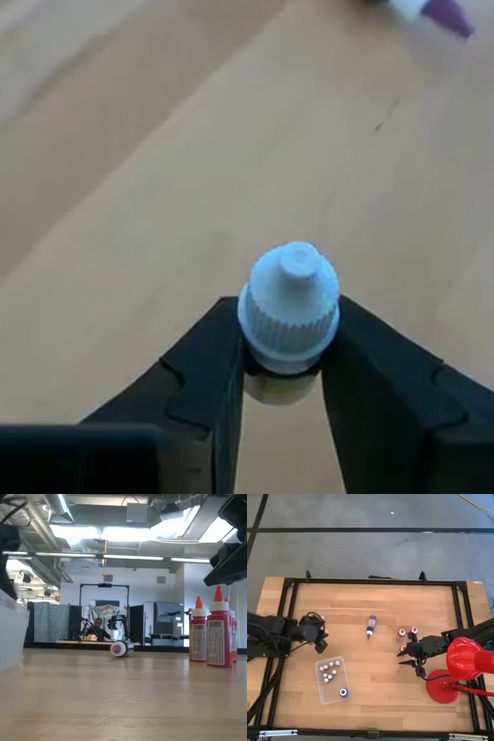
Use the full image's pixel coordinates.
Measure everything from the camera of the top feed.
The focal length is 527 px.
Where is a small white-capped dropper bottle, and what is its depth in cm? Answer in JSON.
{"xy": [289, 311], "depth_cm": 8.7}
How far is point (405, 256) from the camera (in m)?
0.222
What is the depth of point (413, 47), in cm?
26.0
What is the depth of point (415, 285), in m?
0.218
